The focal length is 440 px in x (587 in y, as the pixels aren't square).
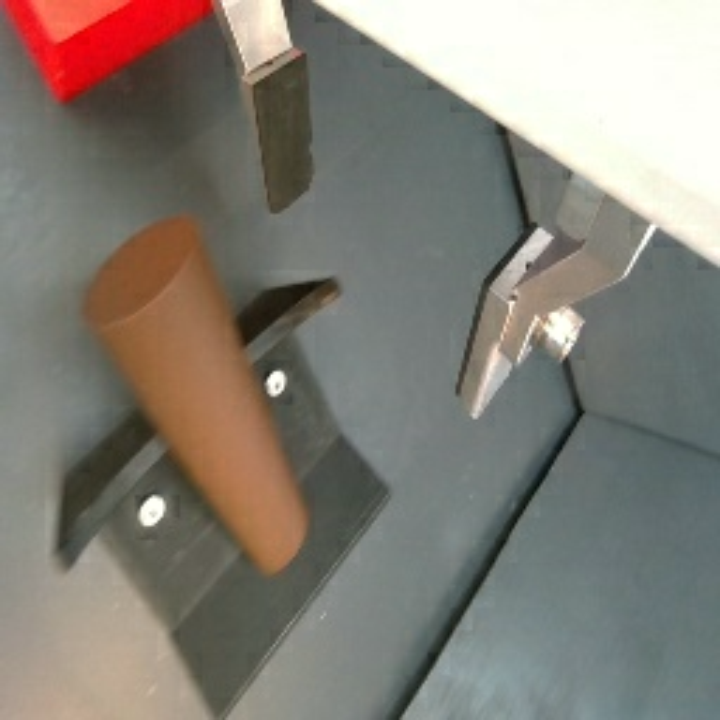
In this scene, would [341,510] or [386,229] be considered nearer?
[341,510]

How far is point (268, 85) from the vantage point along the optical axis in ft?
0.390

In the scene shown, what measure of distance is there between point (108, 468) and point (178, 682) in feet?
0.369

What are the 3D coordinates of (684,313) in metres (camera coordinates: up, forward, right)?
(0.027, 0.344, 0.264)

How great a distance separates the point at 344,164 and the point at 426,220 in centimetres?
6.8

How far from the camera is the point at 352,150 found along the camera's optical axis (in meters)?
0.267

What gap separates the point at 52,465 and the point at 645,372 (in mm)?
420

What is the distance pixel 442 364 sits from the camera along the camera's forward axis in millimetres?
312

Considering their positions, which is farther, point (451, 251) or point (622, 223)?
point (451, 251)

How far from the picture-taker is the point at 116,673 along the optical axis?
209mm

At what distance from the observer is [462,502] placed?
0.329 meters

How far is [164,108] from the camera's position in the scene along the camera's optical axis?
0.211 meters

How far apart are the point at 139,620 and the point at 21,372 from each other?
0.336 ft

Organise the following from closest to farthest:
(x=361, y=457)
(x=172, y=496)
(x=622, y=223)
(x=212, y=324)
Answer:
(x=622, y=223)
(x=212, y=324)
(x=172, y=496)
(x=361, y=457)

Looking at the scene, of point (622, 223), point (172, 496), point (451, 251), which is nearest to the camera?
point (622, 223)

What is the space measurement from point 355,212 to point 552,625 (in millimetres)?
264

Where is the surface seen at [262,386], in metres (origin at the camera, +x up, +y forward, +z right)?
(-0.011, 0.234, -0.047)

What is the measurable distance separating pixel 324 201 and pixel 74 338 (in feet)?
0.461

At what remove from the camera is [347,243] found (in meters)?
0.267

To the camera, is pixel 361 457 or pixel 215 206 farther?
pixel 361 457

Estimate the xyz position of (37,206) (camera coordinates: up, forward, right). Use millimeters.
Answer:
(49, 186, -134)

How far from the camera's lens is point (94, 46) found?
0.167 m

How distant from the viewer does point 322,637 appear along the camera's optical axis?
26.8 cm
